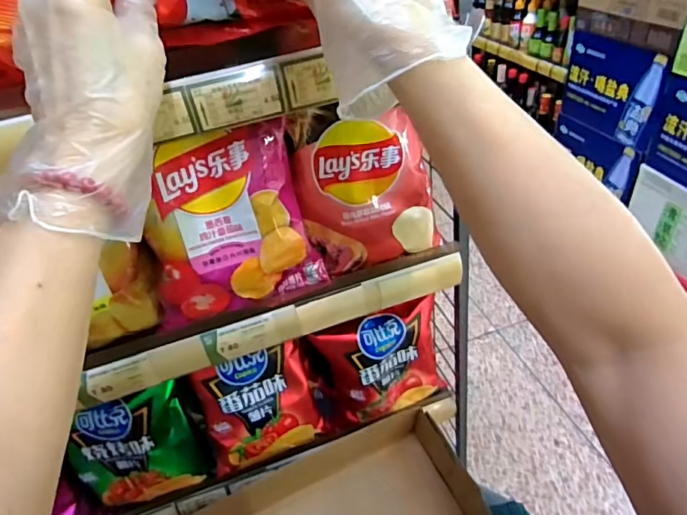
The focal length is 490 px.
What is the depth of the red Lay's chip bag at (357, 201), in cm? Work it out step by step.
Edges: (333, 105), (371, 266)
Actual span: about 15.1 cm
Apparent span = sqrt((371 - 333)^2 + (266 - 105)^2) = 165 px
Distance from the camera = focal length * actual span / apparent span = 490 * 15.1 / 165 = 44.8 cm
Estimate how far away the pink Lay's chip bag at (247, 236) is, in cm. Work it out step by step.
Edges: (206, 132), (248, 306)
Actual span: about 15.6 cm
Apparent span = sqrt((248 - 206)^2 + (306 - 132)^2) = 179 px
Distance from the camera = focal length * actual span / apparent span = 490 * 15.6 / 179 = 42.7 cm
